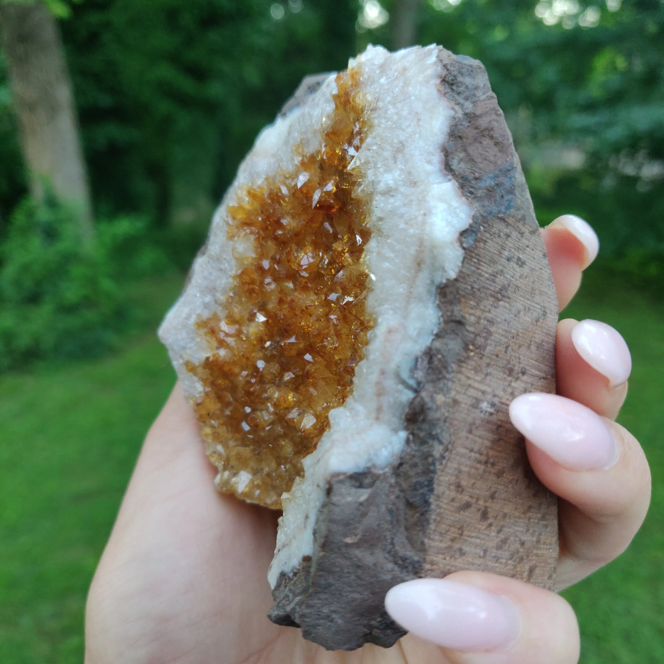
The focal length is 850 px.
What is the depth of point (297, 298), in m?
0.141
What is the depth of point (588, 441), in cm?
12.4
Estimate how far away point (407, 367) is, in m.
0.118
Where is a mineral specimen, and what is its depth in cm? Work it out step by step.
Position in the image: (374, 339)
Endpoints: (374, 641), (378, 50)
Size in the image = √((378 - 374)² + (641 - 50)²) = 591 px
Physical size ≈ 8.8 cm
Distance = focal length × physical size / size in the image = 850 × 8.8 / 591 = 12.7 cm
